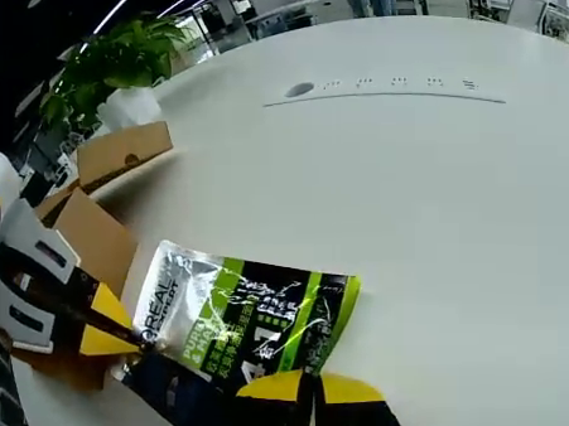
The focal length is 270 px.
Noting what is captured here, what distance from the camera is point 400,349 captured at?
4.12 inches

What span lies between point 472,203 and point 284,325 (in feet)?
0.450

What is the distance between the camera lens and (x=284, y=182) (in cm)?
21.5

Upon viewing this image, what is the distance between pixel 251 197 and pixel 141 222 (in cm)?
14.6

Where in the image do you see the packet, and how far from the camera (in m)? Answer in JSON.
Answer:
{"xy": [251, 318], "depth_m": 0.138}

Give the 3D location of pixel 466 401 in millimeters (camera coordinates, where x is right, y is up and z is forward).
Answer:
(80, -82, 75)

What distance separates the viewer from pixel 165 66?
0.520 metres

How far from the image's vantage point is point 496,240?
118 millimetres

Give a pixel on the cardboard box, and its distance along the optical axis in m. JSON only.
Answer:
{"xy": [93, 208], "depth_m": 0.197}

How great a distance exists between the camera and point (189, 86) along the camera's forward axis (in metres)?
0.680

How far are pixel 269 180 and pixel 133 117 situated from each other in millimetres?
514

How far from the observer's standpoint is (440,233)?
0.135 m

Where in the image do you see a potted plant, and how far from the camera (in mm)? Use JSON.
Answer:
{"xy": [119, 63], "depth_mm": 428}

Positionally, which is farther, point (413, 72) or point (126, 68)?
point (126, 68)

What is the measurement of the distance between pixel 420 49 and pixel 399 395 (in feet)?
1.532

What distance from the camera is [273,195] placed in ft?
0.685

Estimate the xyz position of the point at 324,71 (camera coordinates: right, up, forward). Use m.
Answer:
(0.056, 0.220, 0.364)

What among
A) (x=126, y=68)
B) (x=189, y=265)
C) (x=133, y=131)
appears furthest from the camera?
(x=126, y=68)

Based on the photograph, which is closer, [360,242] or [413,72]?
[360,242]

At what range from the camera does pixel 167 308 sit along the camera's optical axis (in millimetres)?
168
